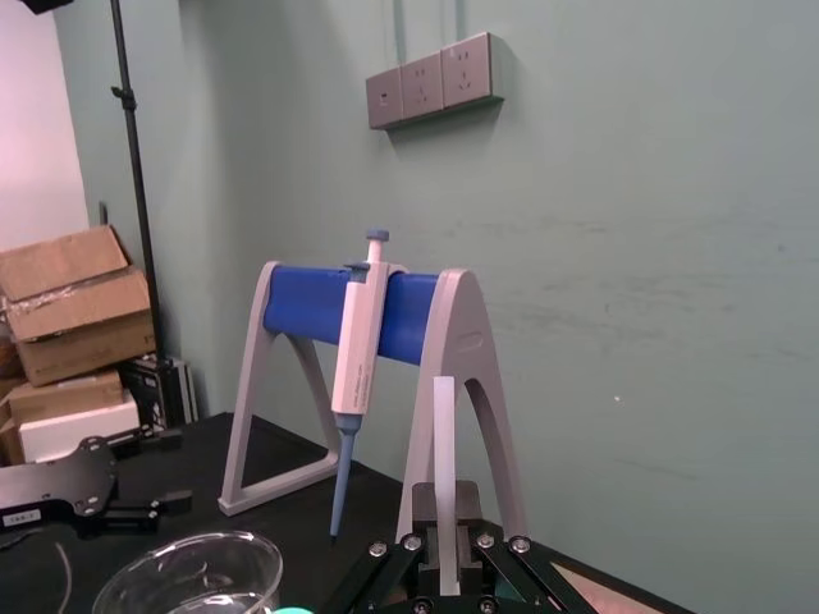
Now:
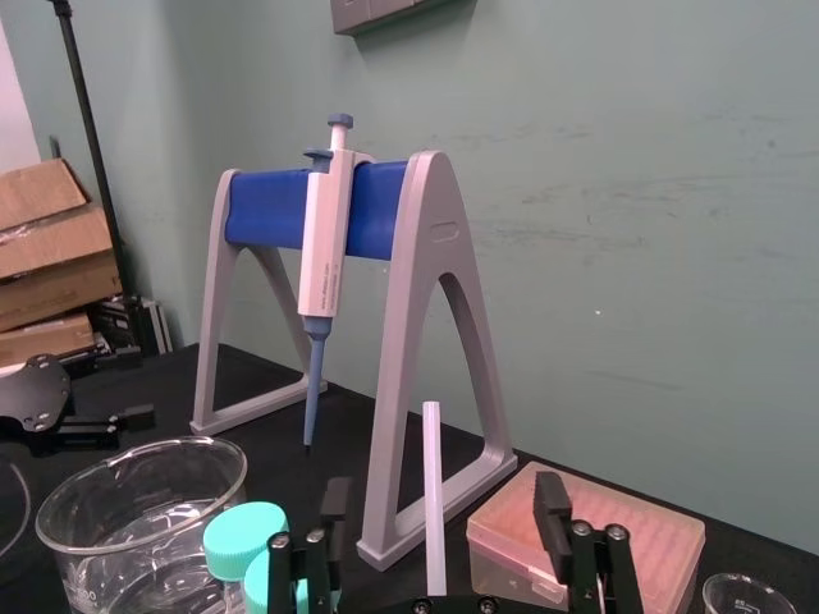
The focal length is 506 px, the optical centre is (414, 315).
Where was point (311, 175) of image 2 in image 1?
[349, 284]
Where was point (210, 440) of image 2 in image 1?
[250, 536]
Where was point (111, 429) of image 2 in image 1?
[153, 514]
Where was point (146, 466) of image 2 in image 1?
[187, 555]
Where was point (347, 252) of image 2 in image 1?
[379, 353]
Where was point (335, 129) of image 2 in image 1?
[373, 243]
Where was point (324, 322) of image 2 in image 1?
[355, 419]
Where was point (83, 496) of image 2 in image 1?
[131, 584]
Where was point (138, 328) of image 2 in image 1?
[167, 389]
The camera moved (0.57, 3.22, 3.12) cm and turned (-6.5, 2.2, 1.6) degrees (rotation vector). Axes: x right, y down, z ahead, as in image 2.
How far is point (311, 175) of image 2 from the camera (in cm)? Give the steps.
Same point in image 1: (349, 284)
Lens distortion: small
Without the rotation = (349, 284) rotated by (6.5, -2.2, -1.6) degrees = (326, 228)
Parallax in y = 228 - 175 = 53 px
Pixels from centre = 228 - 315 = -87 px
Depth = (focal length × move down - pixels from centre × move ahead) / parallax = (506 × 3.22 - (-87) × 3.12) / 53 = (1629.32 - (-271.44)) / 53 = 1900.76 / 53 = 35.9 cm
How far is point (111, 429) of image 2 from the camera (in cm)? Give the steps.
Same point in image 1: (153, 514)
Lens distortion: small
Without the rotation = (153, 514) rotated by (6.5, -2.2, -1.6) degrees = (143, 461)
Parallax in x = 143 - 111 = 32 px
Pixels from centre = 143 - 414 = -271 px
Depth = (focal length × move right - pixels from centre × move ahead) / parallax = (506 × 0.57 - (-271) × 3.12) / 32 = (288.42 - (-845.52)) / 32 = 1133.94 / 32 = 35.4 cm
